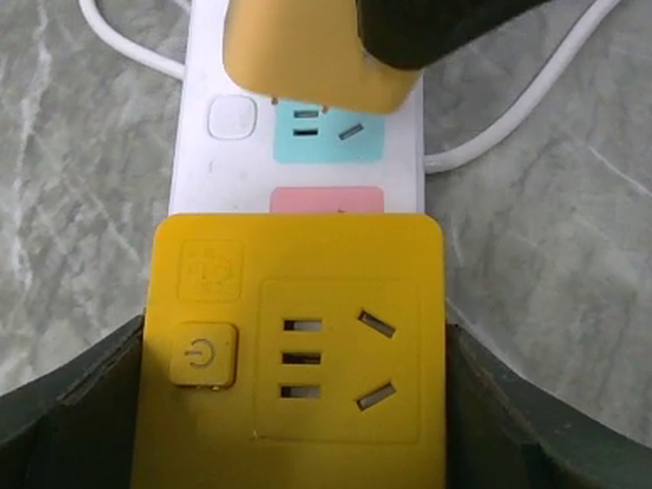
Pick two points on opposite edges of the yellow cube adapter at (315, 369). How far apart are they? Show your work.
Real span ≈ 5.7 cm
Endpoints: (142, 369), (443, 369)
Apparent span = 443 − 142 = 301 px
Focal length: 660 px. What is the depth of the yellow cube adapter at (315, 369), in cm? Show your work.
Depth = focal length × real span ÷ apparent span = 660 × 5.7 ÷ 301 = 12.5 cm
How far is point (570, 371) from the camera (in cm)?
20.9
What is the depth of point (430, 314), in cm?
12.6
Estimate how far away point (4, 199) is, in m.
0.250
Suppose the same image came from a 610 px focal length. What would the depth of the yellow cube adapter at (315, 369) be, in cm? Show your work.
Depth = focal length × real span ÷ apparent span = 610 × 5.7 ÷ 301 = 11.6 cm
